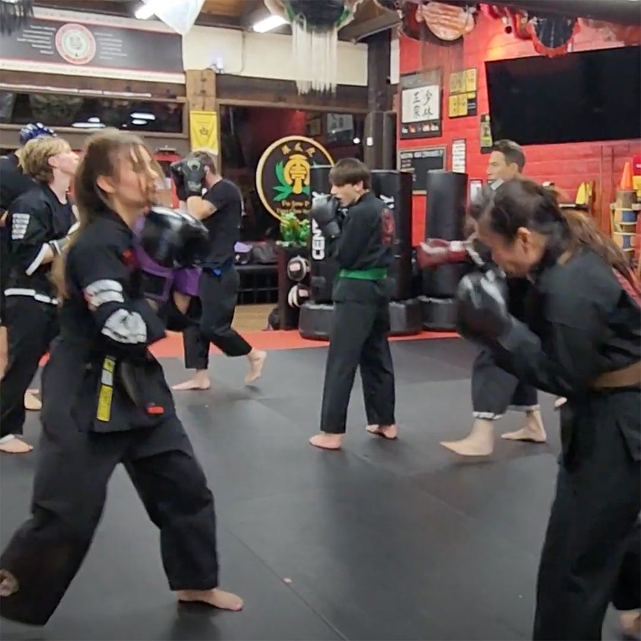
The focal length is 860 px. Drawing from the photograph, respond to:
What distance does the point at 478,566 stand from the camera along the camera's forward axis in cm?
247

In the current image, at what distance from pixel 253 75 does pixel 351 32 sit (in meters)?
1.20

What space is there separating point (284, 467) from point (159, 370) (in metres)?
1.43

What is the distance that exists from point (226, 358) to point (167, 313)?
3.77 meters

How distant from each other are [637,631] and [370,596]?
0.66m

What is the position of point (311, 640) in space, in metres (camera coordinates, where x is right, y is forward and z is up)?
(-0.02, 2.05, -0.76)

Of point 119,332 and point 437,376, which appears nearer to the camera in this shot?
point 119,332

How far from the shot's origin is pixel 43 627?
6.91 feet

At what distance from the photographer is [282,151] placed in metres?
9.97

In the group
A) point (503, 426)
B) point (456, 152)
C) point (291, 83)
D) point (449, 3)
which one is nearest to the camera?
point (449, 3)

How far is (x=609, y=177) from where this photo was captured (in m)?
6.55

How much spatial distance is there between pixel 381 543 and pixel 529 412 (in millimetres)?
1379

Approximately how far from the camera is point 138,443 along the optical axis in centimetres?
202

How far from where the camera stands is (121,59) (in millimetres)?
9055

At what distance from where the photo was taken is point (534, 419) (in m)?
3.79

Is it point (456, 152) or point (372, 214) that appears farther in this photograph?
point (456, 152)

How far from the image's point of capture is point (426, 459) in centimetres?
353

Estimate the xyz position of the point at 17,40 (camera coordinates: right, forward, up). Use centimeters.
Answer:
(-301, 857, 278)

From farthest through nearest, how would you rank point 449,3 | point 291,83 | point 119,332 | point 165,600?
point 291,83 → point 449,3 → point 165,600 → point 119,332

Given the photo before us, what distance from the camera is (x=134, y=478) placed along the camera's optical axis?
6.90 ft

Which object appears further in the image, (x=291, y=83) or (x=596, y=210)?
(x=291, y=83)

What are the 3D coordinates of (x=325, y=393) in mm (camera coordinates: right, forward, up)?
(21, 3641, -309)

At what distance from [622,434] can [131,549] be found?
5.14ft
